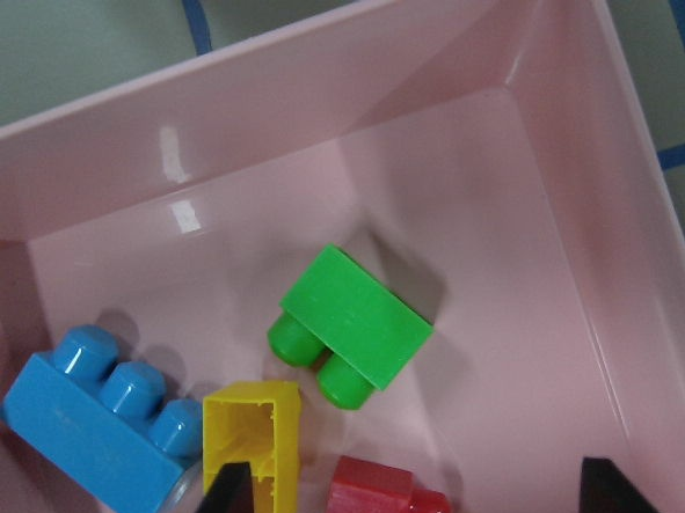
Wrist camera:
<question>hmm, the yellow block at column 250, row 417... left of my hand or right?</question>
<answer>Left</answer>
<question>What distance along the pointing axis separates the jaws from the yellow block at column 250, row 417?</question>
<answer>0.085 m</answer>
